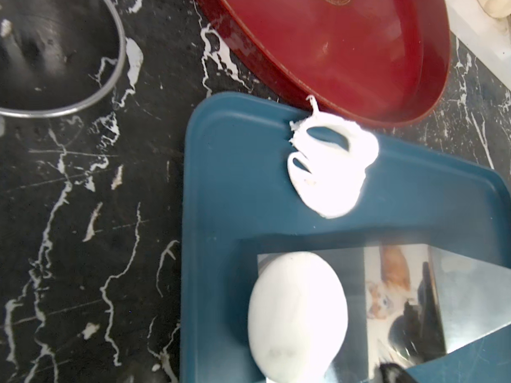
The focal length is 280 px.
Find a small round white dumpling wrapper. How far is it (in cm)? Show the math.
Pixel: (299, 305)
Endpoints: (247, 319), (347, 319)
Apparent span = 347 - 247 = 100 px
Physical span ≈ 4.9 cm
Depth = focal length × physical span / apparent span = 280 × 4.9 / 100 = 13.7 cm
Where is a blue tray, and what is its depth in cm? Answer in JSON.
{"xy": [433, 197], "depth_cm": 26.7}
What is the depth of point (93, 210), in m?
0.134
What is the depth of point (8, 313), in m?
0.114
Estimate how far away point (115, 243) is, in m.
0.137
